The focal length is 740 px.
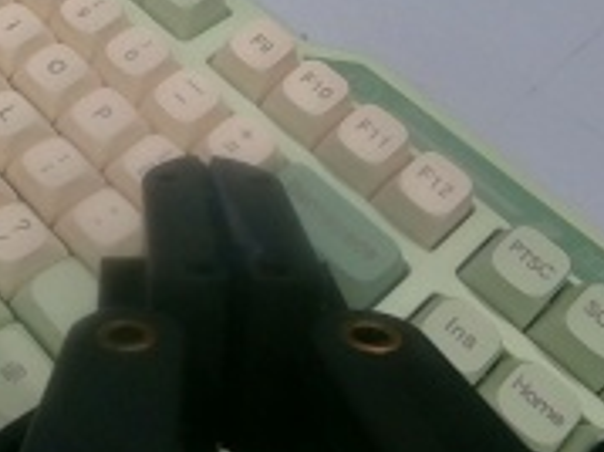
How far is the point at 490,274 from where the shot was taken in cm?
17.7

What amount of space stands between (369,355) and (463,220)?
122mm

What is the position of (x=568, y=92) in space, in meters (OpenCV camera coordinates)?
(0.092, -0.048, 0.284)

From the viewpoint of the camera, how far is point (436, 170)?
0.18 meters

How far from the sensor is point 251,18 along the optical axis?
210 mm

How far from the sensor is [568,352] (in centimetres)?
17.4

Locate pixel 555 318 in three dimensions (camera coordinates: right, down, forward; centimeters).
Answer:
(5.3, 2.0, 17.5)

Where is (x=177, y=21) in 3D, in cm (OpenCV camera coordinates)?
(-3.4, -5.6, 19.8)

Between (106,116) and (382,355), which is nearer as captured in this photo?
(382,355)

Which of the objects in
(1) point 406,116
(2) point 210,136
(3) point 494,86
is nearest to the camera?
(2) point 210,136

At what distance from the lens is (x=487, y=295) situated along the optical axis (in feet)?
0.58

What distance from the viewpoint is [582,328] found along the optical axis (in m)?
0.17

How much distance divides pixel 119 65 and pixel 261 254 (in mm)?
114

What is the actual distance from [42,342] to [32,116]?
0.06 m

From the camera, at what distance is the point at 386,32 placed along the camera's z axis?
0.28m

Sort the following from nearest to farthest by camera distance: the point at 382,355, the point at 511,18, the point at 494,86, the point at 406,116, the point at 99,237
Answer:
1. the point at 382,355
2. the point at 99,237
3. the point at 406,116
4. the point at 494,86
5. the point at 511,18

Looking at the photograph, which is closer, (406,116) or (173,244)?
(173,244)

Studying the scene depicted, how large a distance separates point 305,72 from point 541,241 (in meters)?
0.07

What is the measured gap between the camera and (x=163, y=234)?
87 millimetres

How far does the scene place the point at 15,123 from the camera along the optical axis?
166 mm

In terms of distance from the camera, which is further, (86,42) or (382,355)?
(86,42)

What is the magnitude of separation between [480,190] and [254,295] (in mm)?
128
